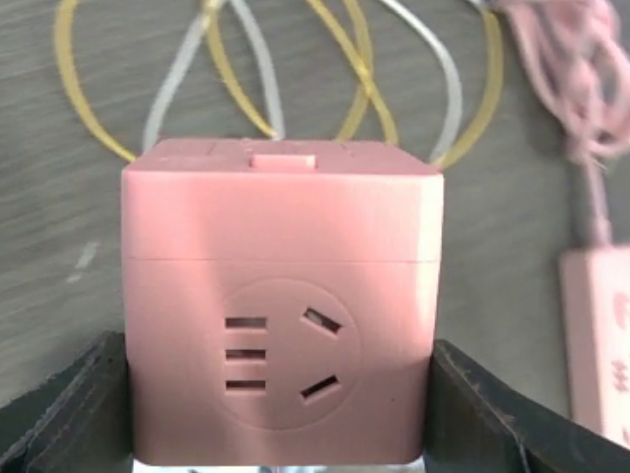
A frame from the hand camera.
Along the viewing direction, how far away is point <466, 41>? Reply in plain English.
Answer:
From the lens, point <466, 41> is about 394 mm away.
Roughly how far is point <225, 88> from point <28, 156> in the actual scene? Reply in plain English.
Answer:
Measured point to point, point <225, 88> and point <28, 156> are 100 mm apart.
From the camera, how far is point <221, 65>? Reply in plain English.
Answer:
In this image, the depth of point <221, 65> is roughly 338 mm.
Distance between point <437, 113> and point <466, 41> please
Reply in plain English.
Answer:
A straight line from point <437, 113> to point <466, 41> would be 48 mm long.
How far away from the viewer does point <343, 113> sit? Reply in plain English.
Answer:
From the look of it, point <343, 113> is 362 mm from the camera.
Point <28, 156> or point <437, 113>: which one is nearer the camera? Reply in plain English.
Answer:
Looking at point <28, 156> and point <437, 113>, the camera sits closer to point <28, 156>.
Please report the distance between the lens and point <600, 257>. Reply in plain English.
Answer:
Seen from the camera, point <600, 257> lies at a depth of 387 mm.
